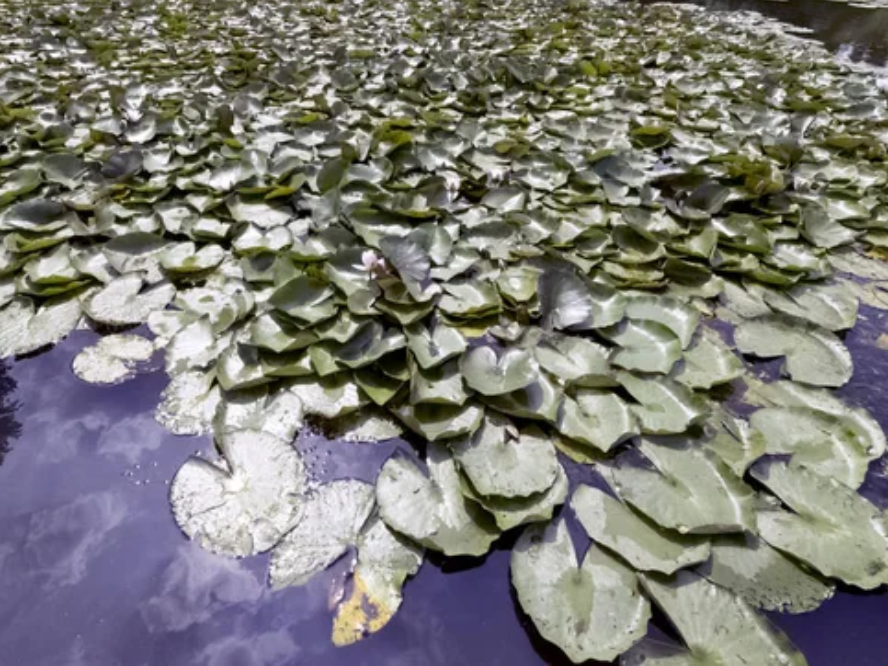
Query: Estimate the distance between the camera and the lily pad at (241, 495). Measure in millimetres. Leave out the unit.
Result: 1049
Query: Which is farther from the spot the photo was taken from, the water lily leaf at (831, 528) or the point at (328, 416)?
Result: point at (328, 416)
Query: Does the point at (151, 521) sit beyond the 400 millimeters mark from the camera?
Result: Yes
Query: Does the point at (802, 383) lie beyond 2000 millimeters of the camera?
Result: No
Query: How far into the scene is the point at (708, 488), counting from the camera in millimetres? Leave out the unit.
Result: 1023
Query: What's the length of the vector from the water lily leaf at (831, 528) to the lily pad at (241, 495) in millimetres? Leave out the unit.
Result: 823
Query: How far is the point at (328, 416) away from the point at (802, 383) in millimetres? Leave out the unit.
Result: 831
